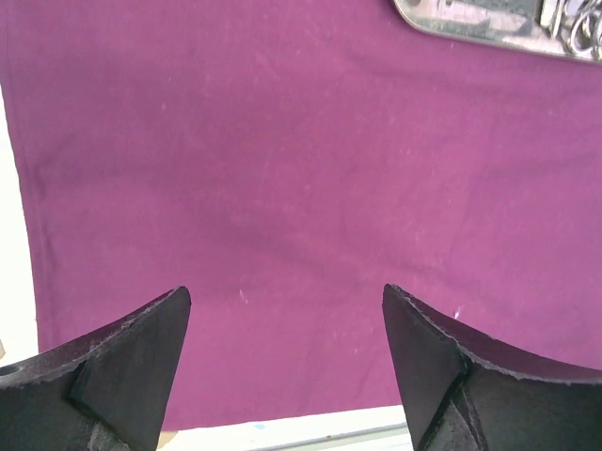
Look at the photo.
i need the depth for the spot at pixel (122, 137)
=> 20.9 cm
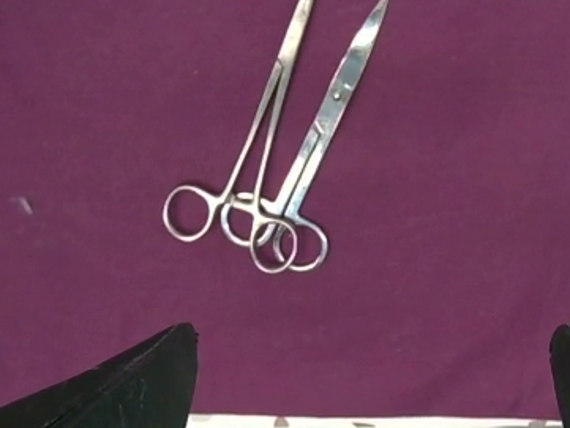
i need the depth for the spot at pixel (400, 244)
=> 30.0 cm
